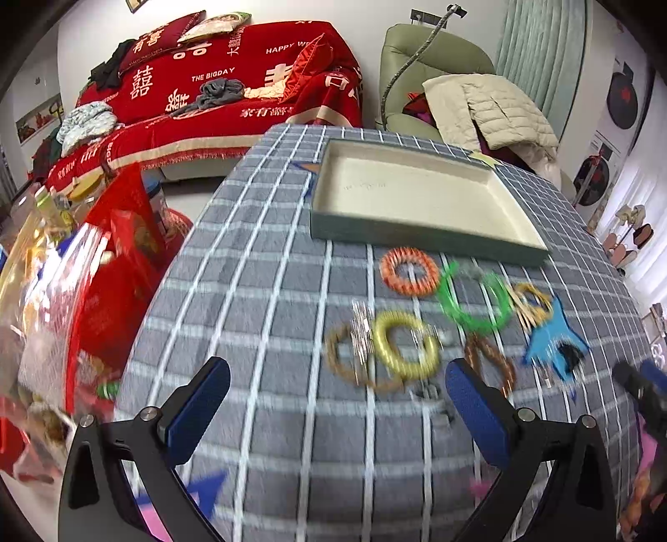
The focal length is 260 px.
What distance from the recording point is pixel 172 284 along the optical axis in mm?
203

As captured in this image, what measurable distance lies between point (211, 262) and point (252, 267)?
43 mm

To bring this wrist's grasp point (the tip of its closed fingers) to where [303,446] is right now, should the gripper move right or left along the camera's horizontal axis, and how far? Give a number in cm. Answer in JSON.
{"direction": "left", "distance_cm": 2.0}

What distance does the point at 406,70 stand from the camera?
918 mm

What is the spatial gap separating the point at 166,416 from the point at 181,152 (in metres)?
1.301

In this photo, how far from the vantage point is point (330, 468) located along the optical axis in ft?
0.421

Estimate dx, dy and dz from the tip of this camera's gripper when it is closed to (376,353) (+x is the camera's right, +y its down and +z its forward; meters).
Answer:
(0.029, 0.014, 0.049)

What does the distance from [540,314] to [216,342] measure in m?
0.302

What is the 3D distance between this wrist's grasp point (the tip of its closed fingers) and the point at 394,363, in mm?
52

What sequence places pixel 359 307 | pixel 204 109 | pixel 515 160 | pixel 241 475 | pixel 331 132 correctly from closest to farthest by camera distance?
pixel 241 475, pixel 359 307, pixel 331 132, pixel 515 160, pixel 204 109

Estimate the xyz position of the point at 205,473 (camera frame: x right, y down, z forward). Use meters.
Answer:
(-0.083, 0.119, 0.115)

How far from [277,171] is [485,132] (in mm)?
681

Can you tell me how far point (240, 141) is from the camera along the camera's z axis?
3.046 feet

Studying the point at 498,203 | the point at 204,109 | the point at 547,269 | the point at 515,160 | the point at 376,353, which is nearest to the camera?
the point at 376,353

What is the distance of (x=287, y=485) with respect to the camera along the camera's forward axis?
0.119 meters

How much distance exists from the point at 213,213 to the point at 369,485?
302 millimetres

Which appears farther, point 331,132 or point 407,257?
point 331,132

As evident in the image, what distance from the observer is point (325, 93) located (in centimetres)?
77.0

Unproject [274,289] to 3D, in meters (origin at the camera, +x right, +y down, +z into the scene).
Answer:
(-0.052, 0.003, 0.209)

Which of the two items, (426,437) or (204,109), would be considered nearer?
(426,437)

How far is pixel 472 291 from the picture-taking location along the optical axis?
22.4 cm

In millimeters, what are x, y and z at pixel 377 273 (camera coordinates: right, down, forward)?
(37, -11, 229)

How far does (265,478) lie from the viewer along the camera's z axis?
120 millimetres

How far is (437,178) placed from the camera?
0.360 m

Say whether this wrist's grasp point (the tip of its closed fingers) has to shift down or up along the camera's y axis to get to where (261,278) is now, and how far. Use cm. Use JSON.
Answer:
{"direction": "up", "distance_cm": 4.1}

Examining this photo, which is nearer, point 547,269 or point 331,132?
point 547,269

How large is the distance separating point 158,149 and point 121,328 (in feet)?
3.749
